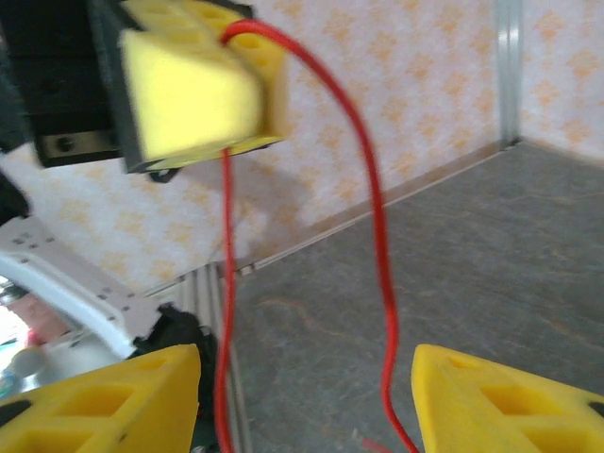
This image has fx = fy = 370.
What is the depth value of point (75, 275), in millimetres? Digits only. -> 418
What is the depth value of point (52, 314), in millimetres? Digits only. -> 643
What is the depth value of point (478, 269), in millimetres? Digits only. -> 548
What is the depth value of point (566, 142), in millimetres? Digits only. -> 721
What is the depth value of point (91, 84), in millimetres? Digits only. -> 137
